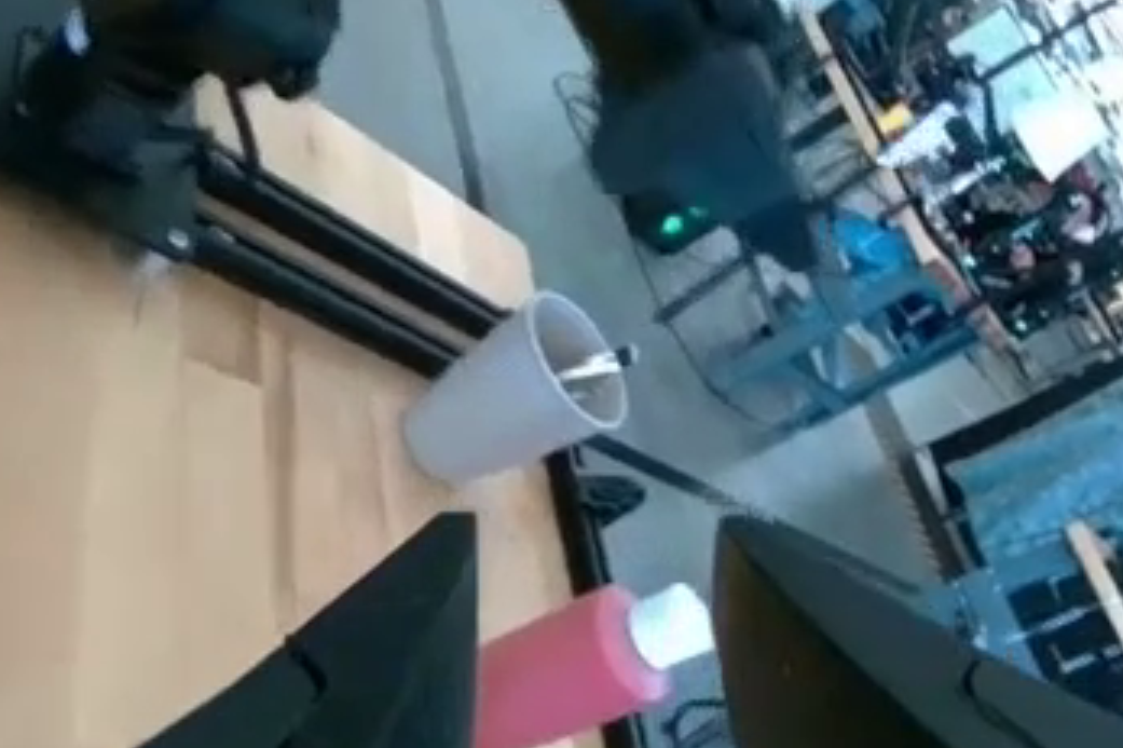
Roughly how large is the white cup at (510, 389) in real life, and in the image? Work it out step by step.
True span ≈ 12.6 cm
Endpoints: (407, 436), (608, 346)
Span in pixels = √((608 − 407)² + (436 − 346)²) = 220 px
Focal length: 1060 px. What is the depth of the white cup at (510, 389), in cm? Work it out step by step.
Distance from the camera = focal length × true span ÷ span in pixels = 1060 × 12.6 ÷ 220 = 60.7 cm
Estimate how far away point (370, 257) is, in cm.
63.1
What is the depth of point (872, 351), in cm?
379.6
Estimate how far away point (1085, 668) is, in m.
2.74
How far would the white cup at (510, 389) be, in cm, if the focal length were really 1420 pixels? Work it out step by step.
Distance from the camera = focal length × true span ÷ span in pixels = 1420 × 12.6 ÷ 220 = 81.3 cm
